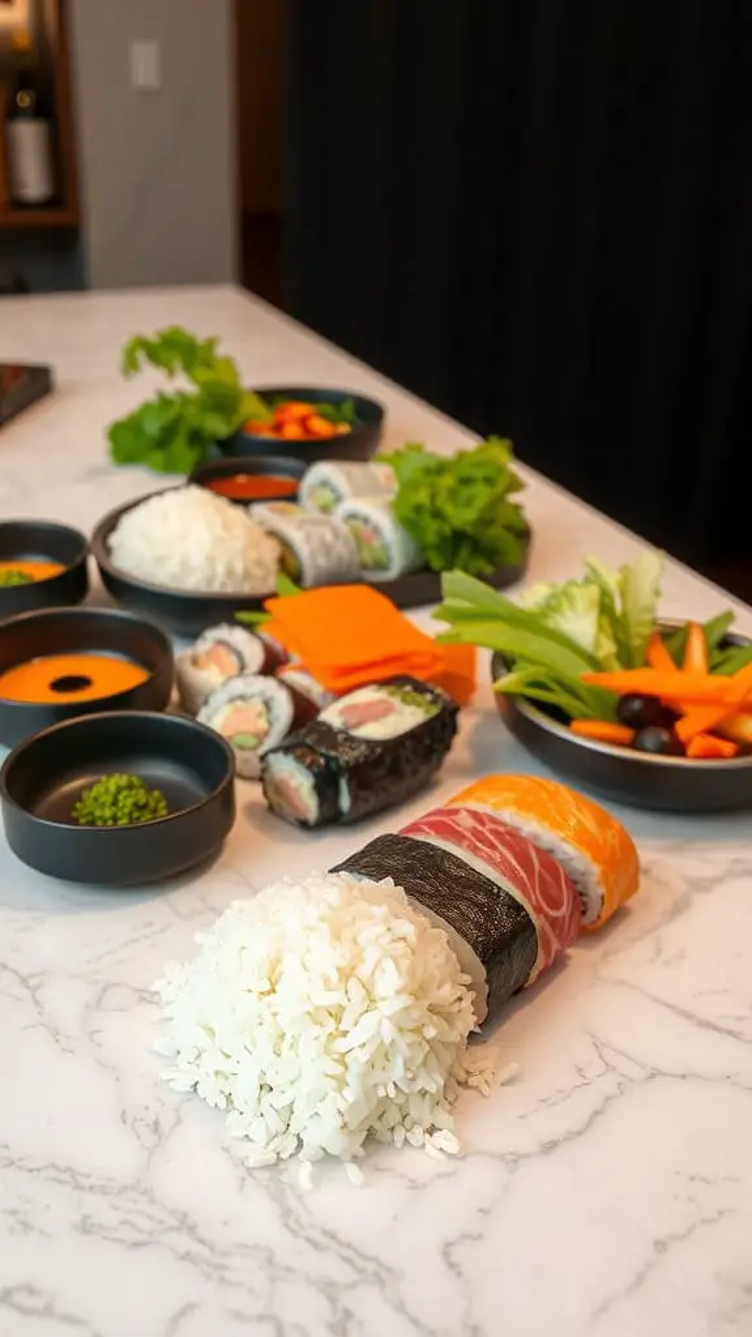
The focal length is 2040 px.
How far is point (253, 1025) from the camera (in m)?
0.808
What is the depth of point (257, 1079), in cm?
80.5
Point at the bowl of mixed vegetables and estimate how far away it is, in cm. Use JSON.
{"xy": [308, 424], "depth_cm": 144.4}
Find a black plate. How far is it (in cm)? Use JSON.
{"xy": [223, 606], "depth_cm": 113.3}
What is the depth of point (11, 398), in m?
1.518
